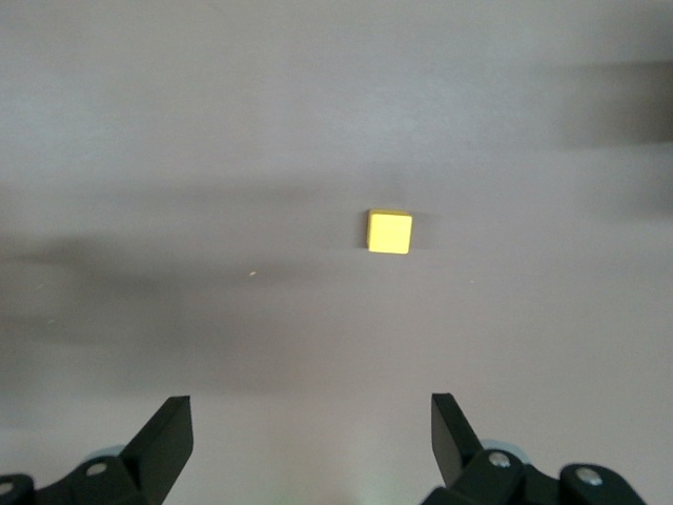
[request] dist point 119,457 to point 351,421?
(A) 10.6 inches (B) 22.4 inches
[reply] B
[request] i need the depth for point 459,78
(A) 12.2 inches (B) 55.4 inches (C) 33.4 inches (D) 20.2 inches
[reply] D
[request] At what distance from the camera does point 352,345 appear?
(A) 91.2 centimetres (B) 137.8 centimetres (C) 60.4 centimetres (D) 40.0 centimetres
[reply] C
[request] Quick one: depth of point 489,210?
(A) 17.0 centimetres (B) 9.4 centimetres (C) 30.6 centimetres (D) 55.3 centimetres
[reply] D
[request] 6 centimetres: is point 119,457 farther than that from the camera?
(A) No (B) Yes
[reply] B
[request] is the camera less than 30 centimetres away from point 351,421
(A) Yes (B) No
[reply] B
